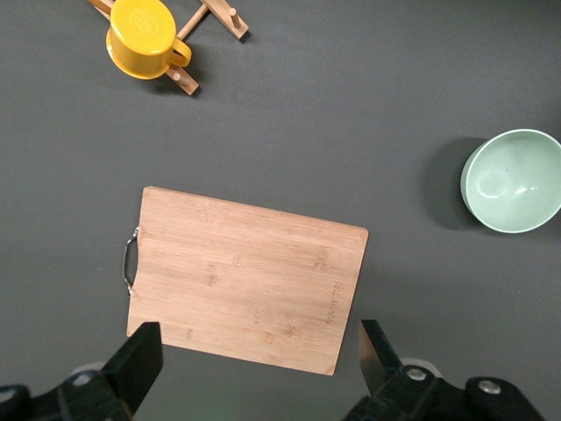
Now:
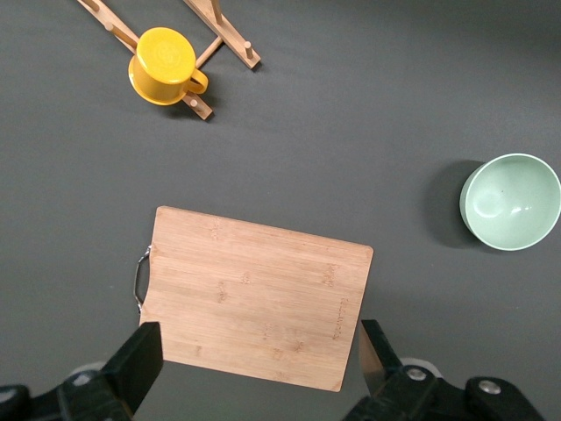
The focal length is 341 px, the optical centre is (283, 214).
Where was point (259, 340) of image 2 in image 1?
[251, 324]
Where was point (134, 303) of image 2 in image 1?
[124, 285]
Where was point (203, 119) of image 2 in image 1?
[189, 95]
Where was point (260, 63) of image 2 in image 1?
[249, 33]
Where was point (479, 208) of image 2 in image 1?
[481, 188]
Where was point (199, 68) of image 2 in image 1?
[183, 39]
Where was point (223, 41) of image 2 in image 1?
[208, 9]
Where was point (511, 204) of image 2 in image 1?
[516, 184]
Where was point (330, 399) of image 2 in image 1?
[324, 383]
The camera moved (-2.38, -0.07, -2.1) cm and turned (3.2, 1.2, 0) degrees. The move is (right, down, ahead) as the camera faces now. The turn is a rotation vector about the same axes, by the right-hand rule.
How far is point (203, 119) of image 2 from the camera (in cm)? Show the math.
Match in image 1: (189, 95)
Lens distortion: small
With the camera's turn undone = (189, 95) rotated by (-3.2, -1.2, 0) degrees = (183, 115)
Disparity in x = 183 - 203 = -20 px
Pixels from centre = 183 - 283 = -100 px
Depth = (focal length · move right - pixels from centre · move ahead) / disparity = (341 · (-2.38) - (-100) · (-2.1)) / (-20) = (-811.58 - 210) / (-20) = -1021.58 / (-20) = 51.1 cm
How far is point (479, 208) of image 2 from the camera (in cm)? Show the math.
Match in image 1: (481, 188)
Lens distortion: small
With the camera's turn undone = (481, 188) rotated by (-3.2, -1.2, 0) degrees = (471, 207)
Disparity in x = 471 - 479 = -8 px, too small to triangulate
Estimated depth ≈ 51.6 cm
